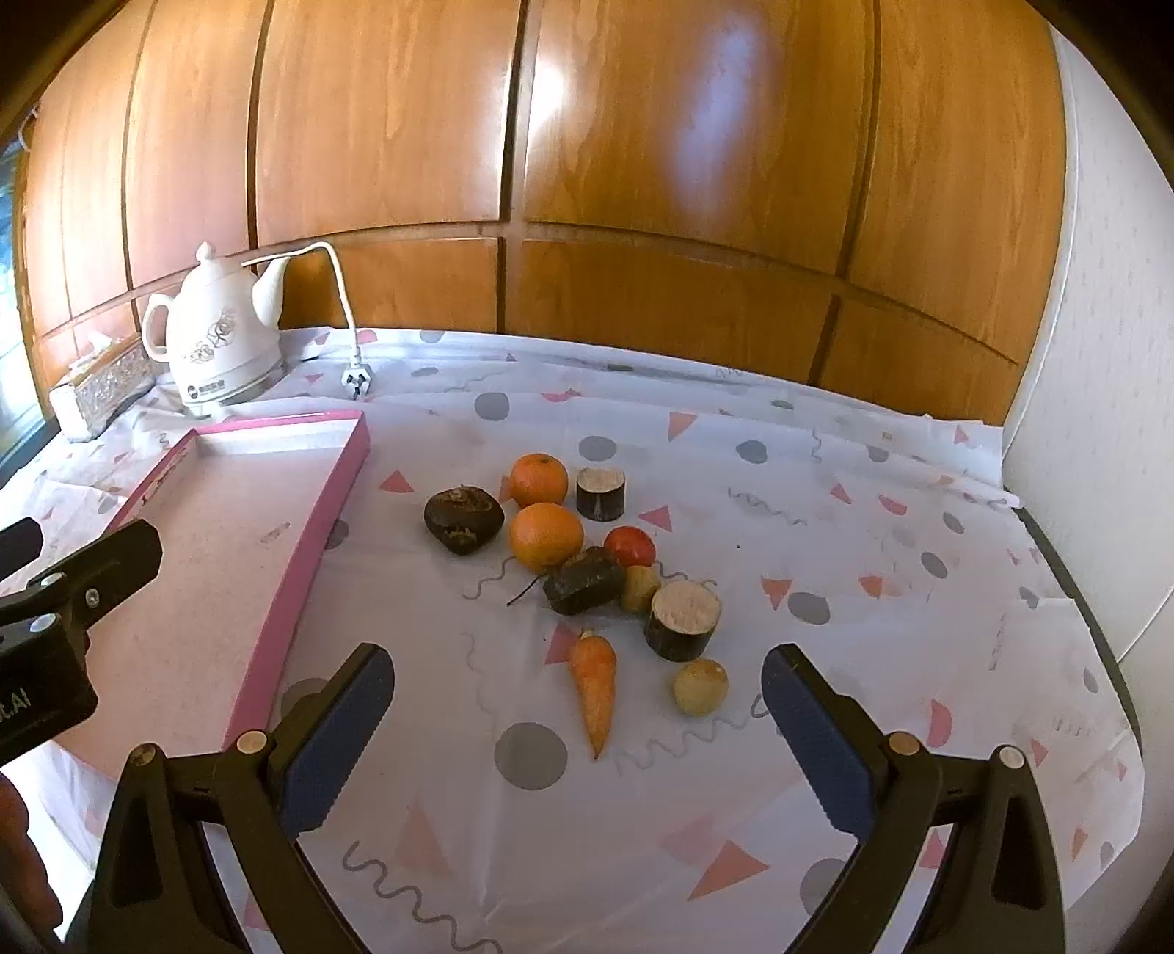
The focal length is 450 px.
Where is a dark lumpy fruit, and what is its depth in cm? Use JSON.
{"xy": [462, 518], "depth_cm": 25.4}
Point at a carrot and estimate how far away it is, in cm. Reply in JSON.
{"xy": [593, 657], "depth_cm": 19.6}
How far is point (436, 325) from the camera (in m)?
0.501
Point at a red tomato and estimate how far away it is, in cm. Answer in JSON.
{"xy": [629, 544], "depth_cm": 25.4}
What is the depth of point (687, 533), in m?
0.296
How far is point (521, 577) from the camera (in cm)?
25.0
